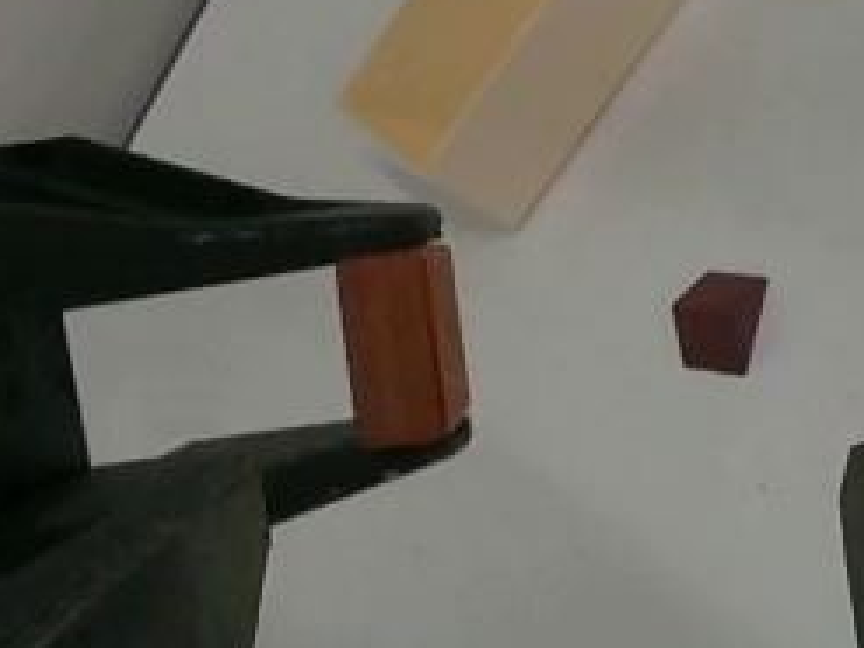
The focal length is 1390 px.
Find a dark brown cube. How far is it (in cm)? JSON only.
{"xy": [715, 320], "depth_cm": 53.6}
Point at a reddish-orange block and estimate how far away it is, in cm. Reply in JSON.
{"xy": [397, 295], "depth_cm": 22.3}
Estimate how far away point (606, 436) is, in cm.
56.5
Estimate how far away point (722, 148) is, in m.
0.577
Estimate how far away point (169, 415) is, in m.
0.710
